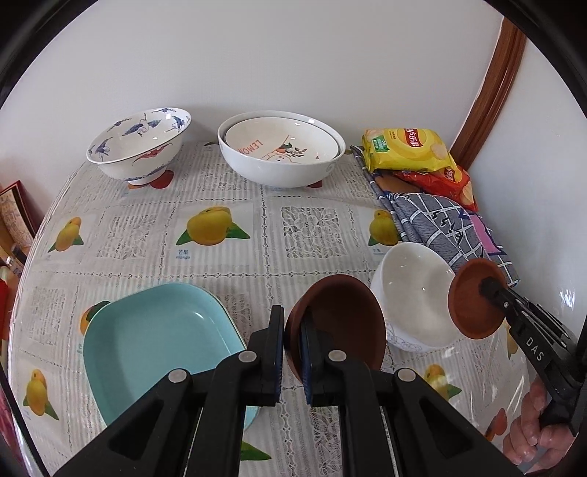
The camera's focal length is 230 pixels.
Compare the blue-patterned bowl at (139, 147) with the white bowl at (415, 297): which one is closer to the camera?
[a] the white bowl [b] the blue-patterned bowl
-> [a]
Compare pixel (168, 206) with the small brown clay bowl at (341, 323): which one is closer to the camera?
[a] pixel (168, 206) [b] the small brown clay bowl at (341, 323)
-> [b]
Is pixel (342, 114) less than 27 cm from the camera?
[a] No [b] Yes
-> [a]
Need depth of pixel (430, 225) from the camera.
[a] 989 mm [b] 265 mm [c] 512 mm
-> [b]
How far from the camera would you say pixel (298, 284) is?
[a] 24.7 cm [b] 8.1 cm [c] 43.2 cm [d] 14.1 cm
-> [a]
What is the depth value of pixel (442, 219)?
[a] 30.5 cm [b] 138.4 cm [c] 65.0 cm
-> [a]
